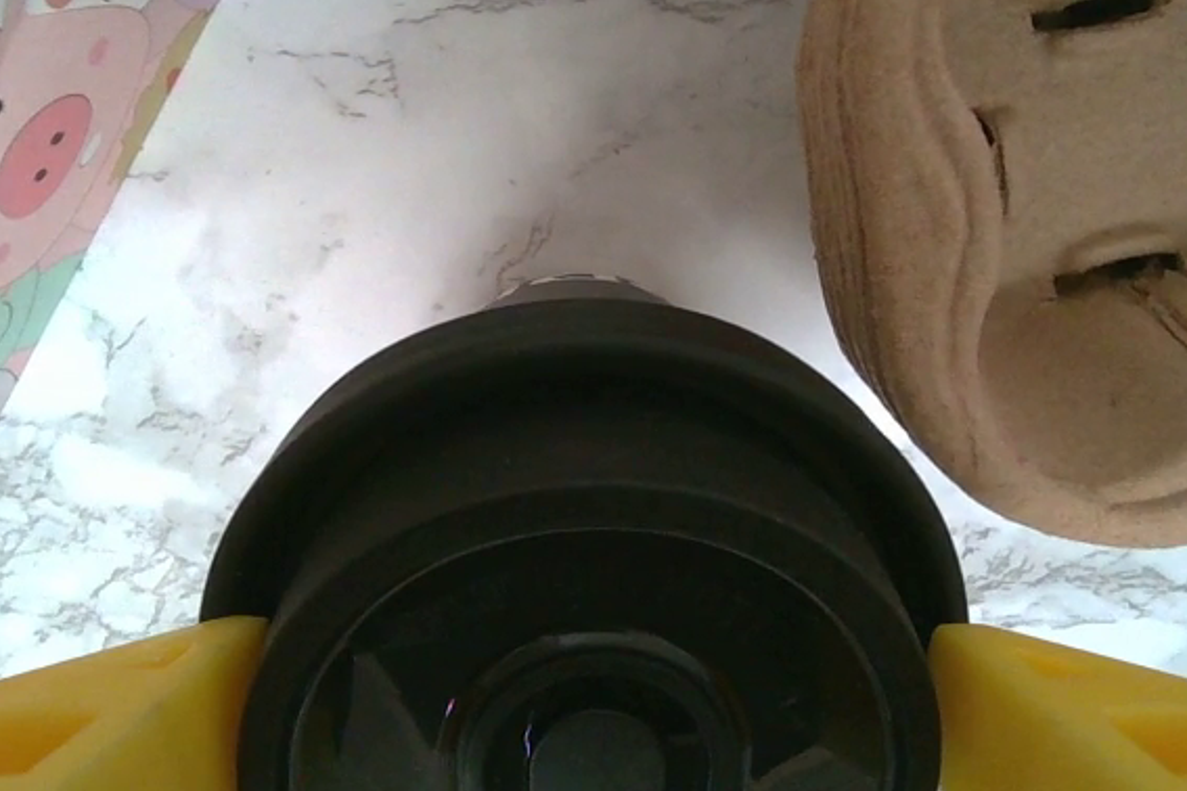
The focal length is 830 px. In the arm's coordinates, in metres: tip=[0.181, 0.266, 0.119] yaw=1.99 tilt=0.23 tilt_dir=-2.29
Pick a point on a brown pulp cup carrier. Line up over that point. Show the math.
Brown pulp cup carrier: pixel (1060, 214)
Spot straight below the gripper: (602, 659)
Gap right in the picture ≈ 0.074 m
Gap up in the picture ≈ 0.045 m
Picture right, in the arm's axes = (cos(yaw), sin(yaw)) = (cos(1.99), sin(1.99)) = (-0.407, 0.913)
Picture up, in the arm's axes = (-sin(yaw), cos(yaw)) = (-0.913, -0.407)
Move = gap right · picture right + gap up · picture up = 0.074 · (-0.407, 0.913) + 0.045 · (-0.913, -0.407) = (-0.071, 0.049) m
New position = tip + move = (0.181, 0.266) + (-0.071, 0.049) = (0.110, 0.315) m
Distance to move = √((-0.071)² + 0.049²) = 0.086 m
Lined up before the move (within 0.02 m)? 0.086 ≥ 0.02, so no
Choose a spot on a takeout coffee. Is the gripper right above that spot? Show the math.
Takeout coffee: pixel (578, 528)
Spot straight below the gripper: (602, 659)
Gap right in the picture ≈ -0.001 m
Gap up in the picture ≈ 0.022 m
Picture right, in the arm's axes = (cos(yaw), sin(yaw)) = (cos(1.99), sin(1.99)) = (-0.407, 0.913)
Picture up, in the arm's axes = (-sin(yaw), cos(yaw)) = (-0.913, -0.407)
Move = gap right · picture right + gap up · picture up = -0.001 · (-0.407, 0.913) + 0.022 · (-0.913, -0.407) = (-0.020, -0.010) m
New position = tip + move = (0.181, 0.266) + (-0.020, -0.010) = (0.161, 0.256) m
Distance to move = √((-0.020)² + (-0.010)²) = 0.022 m
Lined up (within 0.02 m)? 0.022 ≥ 0.02, so no
